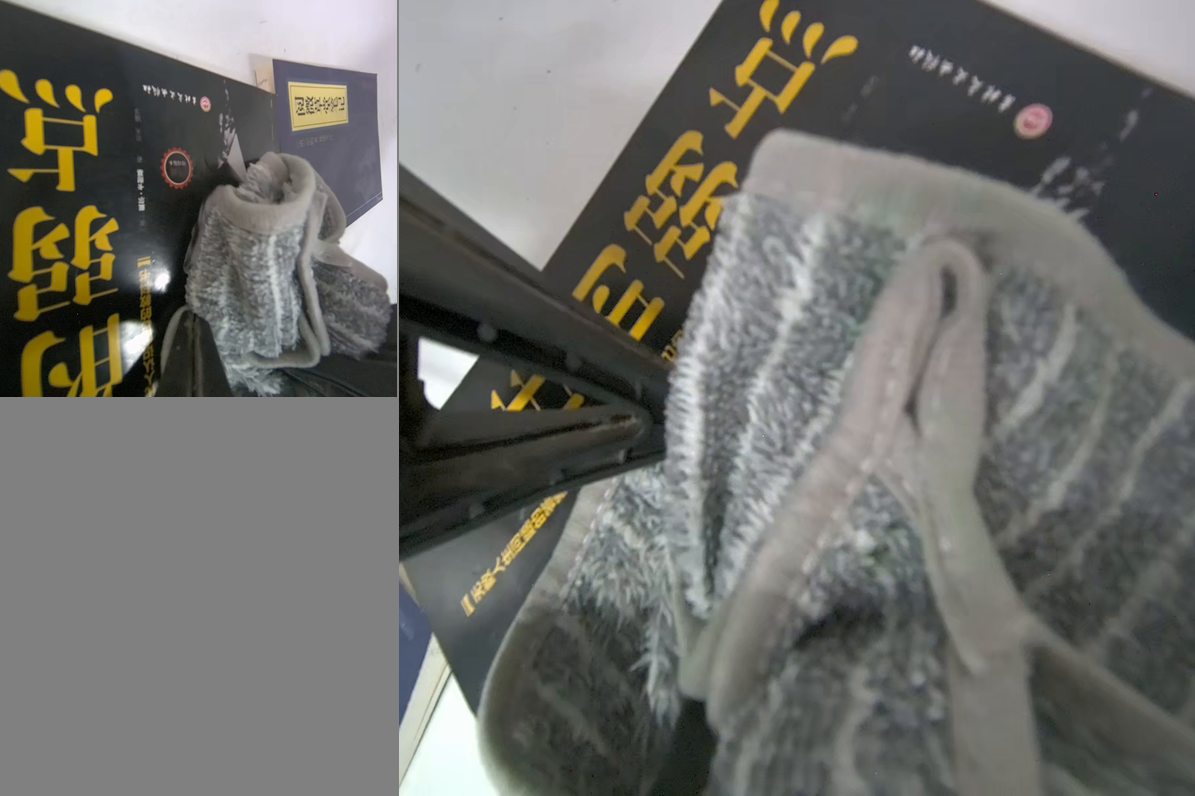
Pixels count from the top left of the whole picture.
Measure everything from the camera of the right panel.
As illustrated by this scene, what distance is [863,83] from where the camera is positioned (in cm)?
11.7

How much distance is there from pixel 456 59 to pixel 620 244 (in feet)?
0.459

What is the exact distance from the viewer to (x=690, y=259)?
127 millimetres

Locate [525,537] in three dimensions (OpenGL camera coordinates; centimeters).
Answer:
(-8.5, -4.0, -12.8)

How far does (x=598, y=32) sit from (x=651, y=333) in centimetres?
11.1

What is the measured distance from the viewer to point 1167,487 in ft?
0.252

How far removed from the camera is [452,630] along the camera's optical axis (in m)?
0.131

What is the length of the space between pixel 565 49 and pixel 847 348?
0.564ft

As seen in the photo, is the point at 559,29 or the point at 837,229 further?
the point at 559,29

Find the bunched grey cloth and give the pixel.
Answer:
(996, 448)

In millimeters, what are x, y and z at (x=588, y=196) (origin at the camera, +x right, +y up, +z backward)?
(-72, 64, -144)

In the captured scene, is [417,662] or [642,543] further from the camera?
[417,662]

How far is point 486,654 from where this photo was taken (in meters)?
0.126

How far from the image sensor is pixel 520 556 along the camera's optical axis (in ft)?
0.419

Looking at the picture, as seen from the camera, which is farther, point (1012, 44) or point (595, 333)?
point (1012, 44)

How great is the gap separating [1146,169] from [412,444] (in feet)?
0.504

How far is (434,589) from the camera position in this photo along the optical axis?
0.135 meters

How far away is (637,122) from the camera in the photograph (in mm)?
140
